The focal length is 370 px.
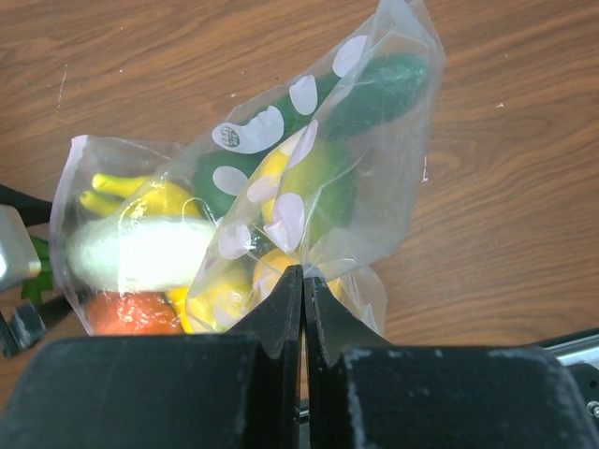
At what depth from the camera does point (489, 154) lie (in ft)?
1.03

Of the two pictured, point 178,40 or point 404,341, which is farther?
point 178,40

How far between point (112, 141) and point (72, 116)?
0.173ft

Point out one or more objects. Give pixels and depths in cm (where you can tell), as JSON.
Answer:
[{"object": "dark green cucumber", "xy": [374, 89]}, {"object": "orange-red fruit", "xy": [126, 313], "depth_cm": 26.4}, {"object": "bag", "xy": [393, 187]}]

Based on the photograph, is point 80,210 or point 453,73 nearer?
point 80,210

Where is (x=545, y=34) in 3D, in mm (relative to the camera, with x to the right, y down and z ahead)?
(199, -164, 304)

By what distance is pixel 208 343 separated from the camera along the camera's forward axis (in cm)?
3.4

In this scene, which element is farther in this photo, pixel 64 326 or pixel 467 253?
pixel 64 326

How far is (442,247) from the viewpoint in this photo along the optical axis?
0.32 m

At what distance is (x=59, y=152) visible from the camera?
33.8 centimetres

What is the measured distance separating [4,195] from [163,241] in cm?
12.4

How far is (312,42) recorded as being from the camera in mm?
316

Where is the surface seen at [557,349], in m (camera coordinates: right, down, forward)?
(0.219, 0.104, 0.319)

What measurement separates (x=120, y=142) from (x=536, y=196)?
0.37m

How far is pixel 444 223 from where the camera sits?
1.048 ft

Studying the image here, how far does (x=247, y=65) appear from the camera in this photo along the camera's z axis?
321 millimetres

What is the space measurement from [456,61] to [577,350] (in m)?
0.27

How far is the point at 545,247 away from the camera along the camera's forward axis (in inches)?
12.42
